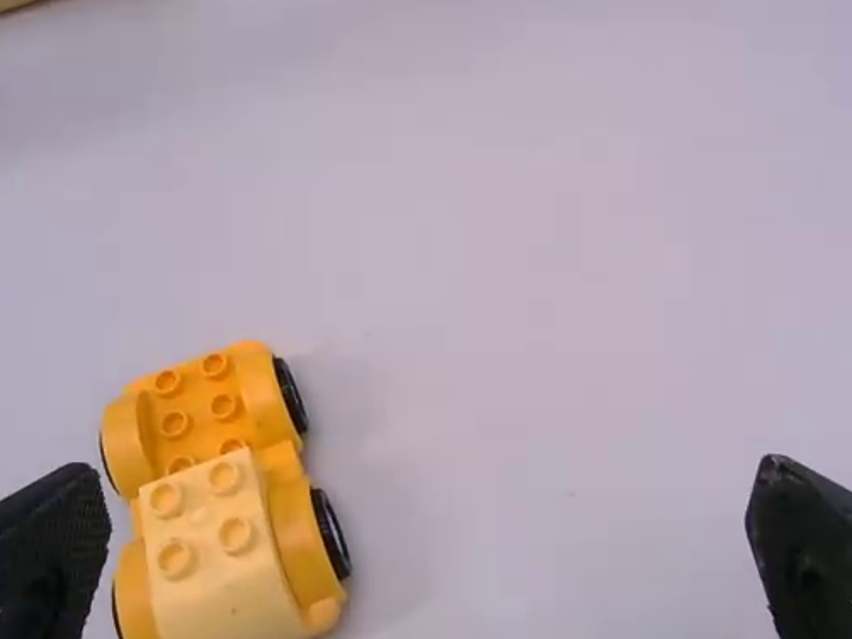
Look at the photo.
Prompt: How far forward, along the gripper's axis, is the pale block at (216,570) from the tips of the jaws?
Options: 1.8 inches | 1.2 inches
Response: 1.8 inches

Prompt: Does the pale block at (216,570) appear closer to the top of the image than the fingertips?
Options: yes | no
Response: no

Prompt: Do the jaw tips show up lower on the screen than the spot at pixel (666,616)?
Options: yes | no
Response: no

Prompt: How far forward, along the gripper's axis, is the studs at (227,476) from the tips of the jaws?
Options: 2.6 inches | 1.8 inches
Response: 2.6 inches

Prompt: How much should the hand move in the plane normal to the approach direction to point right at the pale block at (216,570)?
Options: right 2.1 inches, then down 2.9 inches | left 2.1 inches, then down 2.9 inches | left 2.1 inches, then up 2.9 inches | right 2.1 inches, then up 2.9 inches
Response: left 2.1 inches, then down 2.9 inches

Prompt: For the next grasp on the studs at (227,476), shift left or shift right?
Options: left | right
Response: left

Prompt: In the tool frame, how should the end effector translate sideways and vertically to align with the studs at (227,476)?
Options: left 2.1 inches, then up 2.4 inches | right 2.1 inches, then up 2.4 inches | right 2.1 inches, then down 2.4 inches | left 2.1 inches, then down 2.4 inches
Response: left 2.1 inches, then down 2.4 inches

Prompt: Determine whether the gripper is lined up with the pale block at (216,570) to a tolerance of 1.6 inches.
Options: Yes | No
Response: No

